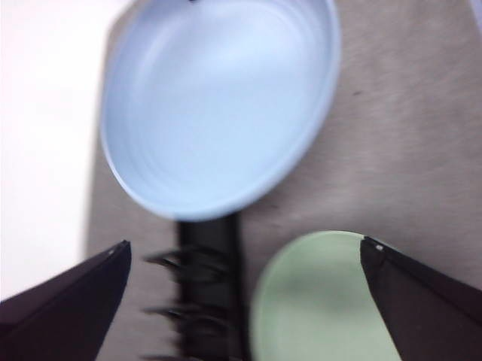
Prompt: Compute the distance from the fingertips to the round pale green plate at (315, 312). (Unit: millimetres)
Response: 262 millimeters.

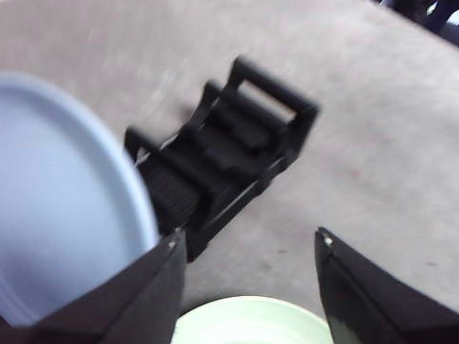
Prompt: Compute the distance from the fingertips to the round pale green plate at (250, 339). (Unit: millimetres)
Response: 252 millimeters.

